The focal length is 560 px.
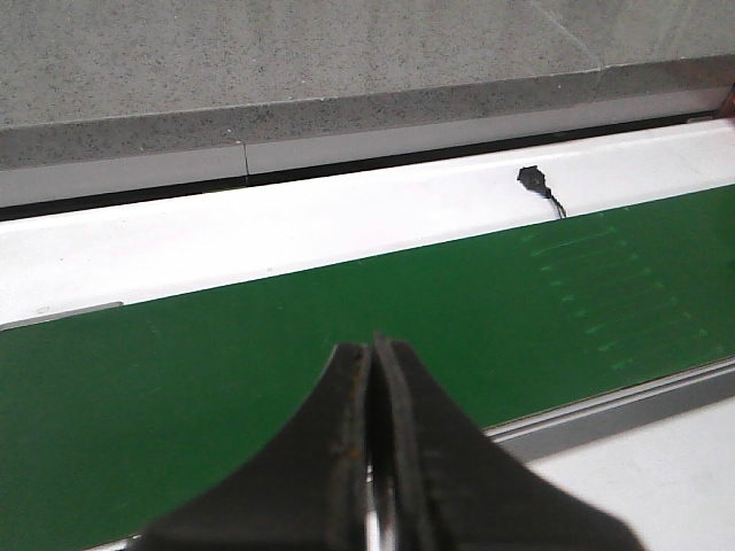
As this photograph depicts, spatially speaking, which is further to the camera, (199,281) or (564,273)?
(199,281)

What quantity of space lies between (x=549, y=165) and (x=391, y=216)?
199 millimetres

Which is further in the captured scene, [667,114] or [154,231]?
[667,114]

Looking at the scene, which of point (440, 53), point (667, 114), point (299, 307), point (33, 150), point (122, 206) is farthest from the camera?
point (667, 114)

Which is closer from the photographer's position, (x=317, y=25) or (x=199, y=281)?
(x=199, y=281)

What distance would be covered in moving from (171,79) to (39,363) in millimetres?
287

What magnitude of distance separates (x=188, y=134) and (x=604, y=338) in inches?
14.92

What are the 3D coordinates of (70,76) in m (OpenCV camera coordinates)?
(-0.270, -0.158, 0.516)

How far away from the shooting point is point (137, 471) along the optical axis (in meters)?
0.302

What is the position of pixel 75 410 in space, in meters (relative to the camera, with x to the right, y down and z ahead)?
(-0.167, 0.091, 0.323)

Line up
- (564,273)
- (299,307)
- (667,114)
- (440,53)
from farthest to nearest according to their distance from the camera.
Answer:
(667,114)
(440,53)
(564,273)
(299,307)

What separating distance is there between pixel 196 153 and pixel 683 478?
47.2cm

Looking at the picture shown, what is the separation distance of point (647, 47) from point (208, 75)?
0.466m

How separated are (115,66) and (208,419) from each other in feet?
1.219

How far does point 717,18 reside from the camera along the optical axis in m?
0.684

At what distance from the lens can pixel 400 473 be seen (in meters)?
0.077

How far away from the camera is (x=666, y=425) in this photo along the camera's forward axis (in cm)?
41.2

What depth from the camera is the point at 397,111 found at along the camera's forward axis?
21.60 inches

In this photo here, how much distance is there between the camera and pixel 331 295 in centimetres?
39.0

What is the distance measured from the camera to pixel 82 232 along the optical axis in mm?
513

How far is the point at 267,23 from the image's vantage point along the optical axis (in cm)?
61.3

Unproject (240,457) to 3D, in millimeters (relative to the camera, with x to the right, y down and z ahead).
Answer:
(-70, 113, 310)

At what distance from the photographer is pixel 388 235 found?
53.1 centimetres
